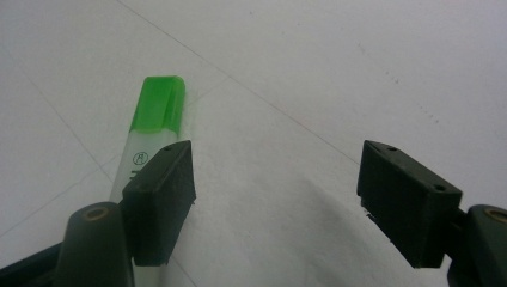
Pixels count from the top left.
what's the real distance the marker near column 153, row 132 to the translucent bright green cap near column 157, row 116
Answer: Approx. 10 mm
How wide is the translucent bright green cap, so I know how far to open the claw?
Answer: Approx. 23 mm
